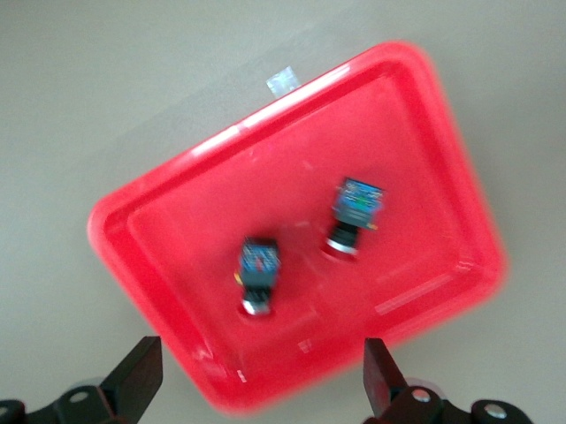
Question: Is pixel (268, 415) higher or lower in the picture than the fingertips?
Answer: lower

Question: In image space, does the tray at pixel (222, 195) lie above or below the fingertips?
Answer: above

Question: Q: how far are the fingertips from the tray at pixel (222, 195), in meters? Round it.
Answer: 0.19

